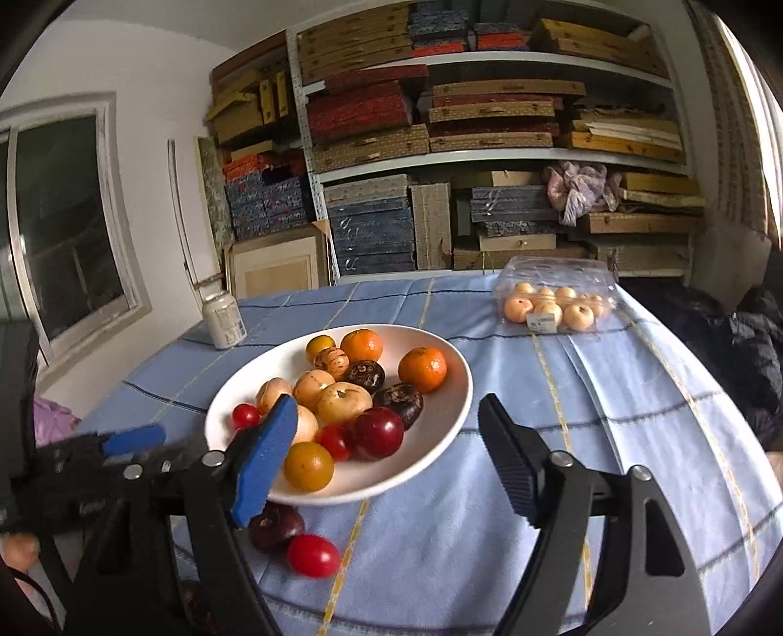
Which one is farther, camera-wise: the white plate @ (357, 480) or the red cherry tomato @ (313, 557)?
The white plate

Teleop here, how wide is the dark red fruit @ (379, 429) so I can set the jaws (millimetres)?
Around 39 mm

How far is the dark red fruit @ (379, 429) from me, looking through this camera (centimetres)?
Around 20 cm

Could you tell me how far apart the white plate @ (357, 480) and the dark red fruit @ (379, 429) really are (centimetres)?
Around 5 cm

